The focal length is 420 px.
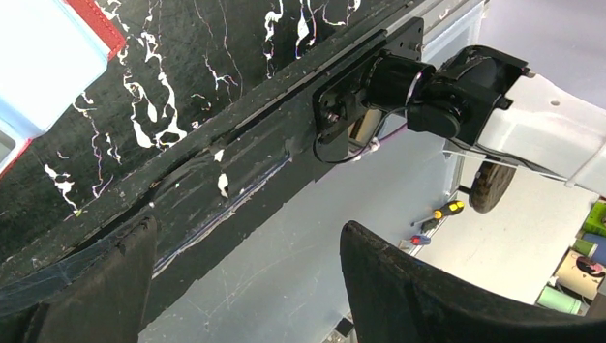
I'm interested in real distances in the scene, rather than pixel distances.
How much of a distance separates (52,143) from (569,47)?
0.673 meters

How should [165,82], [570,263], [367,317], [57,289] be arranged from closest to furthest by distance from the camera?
[57,289]
[367,317]
[165,82]
[570,263]

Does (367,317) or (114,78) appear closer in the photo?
(367,317)

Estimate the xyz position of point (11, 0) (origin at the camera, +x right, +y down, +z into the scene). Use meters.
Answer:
(-0.148, -0.087, 0.195)

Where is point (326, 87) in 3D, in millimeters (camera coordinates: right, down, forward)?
(23, -87, 438)

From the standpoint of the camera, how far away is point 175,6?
0.275 metres

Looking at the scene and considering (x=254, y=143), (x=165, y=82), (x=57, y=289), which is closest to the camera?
(x=57, y=289)

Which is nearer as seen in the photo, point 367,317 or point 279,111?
point 367,317

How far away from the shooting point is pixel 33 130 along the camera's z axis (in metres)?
0.224

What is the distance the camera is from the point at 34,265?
0.888ft

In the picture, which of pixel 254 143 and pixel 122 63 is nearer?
pixel 122 63

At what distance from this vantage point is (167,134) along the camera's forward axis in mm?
311

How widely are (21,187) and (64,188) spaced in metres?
0.027

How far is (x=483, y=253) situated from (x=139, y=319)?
9.977ft

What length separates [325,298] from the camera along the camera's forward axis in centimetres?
68.2

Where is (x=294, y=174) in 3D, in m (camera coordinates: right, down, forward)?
(-0.010, 0.003, 0.466)

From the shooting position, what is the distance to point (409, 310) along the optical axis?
0.087m

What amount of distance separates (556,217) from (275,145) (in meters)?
3.084

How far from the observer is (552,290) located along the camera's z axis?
2.681 meters

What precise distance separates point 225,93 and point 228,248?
0.559 ft

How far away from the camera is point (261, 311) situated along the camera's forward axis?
1.759 feet

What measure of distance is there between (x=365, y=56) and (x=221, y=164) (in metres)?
0.208

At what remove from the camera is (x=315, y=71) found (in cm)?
42.2
